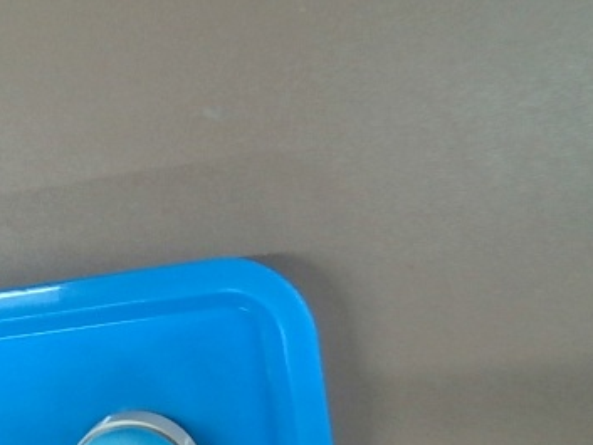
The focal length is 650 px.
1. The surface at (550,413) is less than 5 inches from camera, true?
no
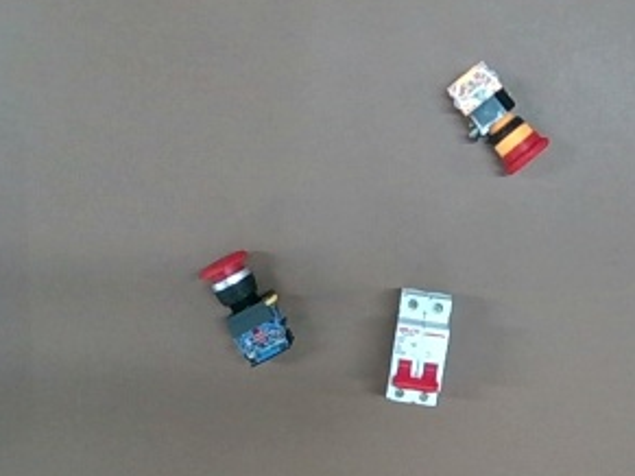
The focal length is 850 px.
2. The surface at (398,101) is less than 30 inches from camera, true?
yes
